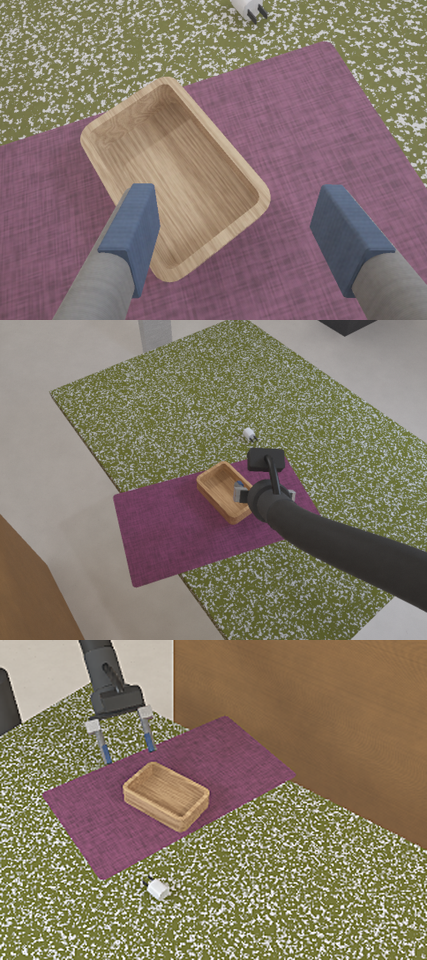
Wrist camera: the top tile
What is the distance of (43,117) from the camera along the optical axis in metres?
0.233

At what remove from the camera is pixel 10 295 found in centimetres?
18.0

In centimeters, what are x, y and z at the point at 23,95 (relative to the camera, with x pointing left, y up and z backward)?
(20.3, 6.9, -24.6)

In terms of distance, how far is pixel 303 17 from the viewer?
0.236 metres

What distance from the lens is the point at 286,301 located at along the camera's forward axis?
0.156 meters

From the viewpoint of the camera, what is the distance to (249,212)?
0.147 meters

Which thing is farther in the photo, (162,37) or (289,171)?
(162,37)

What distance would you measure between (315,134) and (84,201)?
207 millimetres

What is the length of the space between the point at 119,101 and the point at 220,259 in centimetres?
17.6

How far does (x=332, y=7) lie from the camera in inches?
9.29

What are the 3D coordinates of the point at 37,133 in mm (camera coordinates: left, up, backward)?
(174, 26, -227)

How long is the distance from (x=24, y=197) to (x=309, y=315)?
25.0 centimetres

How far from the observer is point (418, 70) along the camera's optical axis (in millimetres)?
201

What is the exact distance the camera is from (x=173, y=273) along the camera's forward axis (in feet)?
0.463

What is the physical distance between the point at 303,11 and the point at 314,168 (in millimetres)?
176

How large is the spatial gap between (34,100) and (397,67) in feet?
1.178

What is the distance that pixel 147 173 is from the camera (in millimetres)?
196

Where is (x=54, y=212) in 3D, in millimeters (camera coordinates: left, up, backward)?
(136, -45, -198)

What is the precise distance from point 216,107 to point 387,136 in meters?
0.147

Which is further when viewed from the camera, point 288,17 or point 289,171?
point 288,17
